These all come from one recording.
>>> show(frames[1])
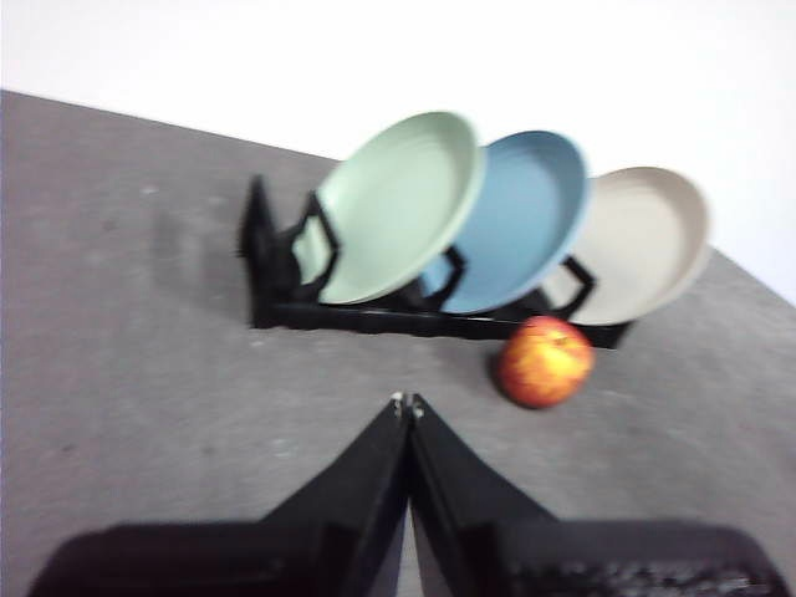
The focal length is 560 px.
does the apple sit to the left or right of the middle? Right.
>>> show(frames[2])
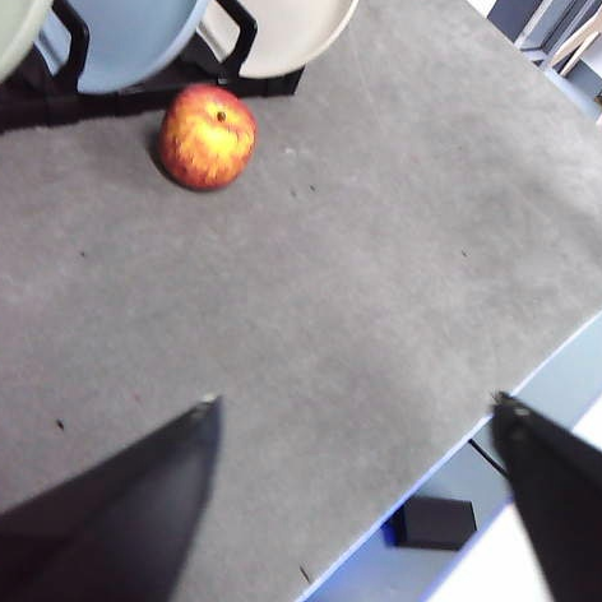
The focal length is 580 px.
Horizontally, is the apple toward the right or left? Left.
